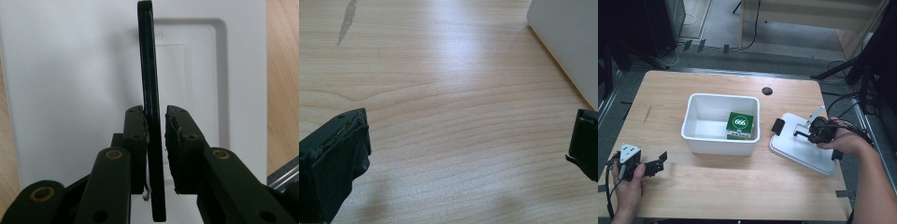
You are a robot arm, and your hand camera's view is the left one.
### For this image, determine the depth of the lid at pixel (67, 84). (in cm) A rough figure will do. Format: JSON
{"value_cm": 12}

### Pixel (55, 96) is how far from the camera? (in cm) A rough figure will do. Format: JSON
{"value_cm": 12}

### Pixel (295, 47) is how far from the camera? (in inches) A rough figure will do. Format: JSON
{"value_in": 7}

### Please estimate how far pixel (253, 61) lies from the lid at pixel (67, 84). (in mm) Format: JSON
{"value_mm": 129}

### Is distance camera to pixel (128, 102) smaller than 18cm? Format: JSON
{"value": true}

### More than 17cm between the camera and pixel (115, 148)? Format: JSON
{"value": false}

